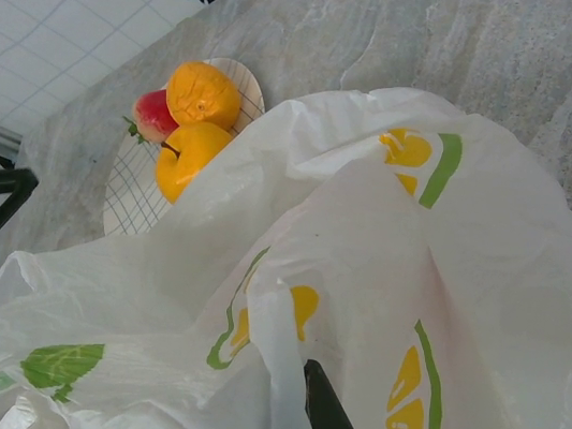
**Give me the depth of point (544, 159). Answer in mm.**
247 millimeters.

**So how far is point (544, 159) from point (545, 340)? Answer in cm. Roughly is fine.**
12 centimeters.

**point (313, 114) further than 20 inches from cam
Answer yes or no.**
No.

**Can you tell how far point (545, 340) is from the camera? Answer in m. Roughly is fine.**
0.18 meters.

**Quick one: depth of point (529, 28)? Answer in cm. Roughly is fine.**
28 centimeters.

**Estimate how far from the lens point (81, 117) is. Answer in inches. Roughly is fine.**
27 inches.

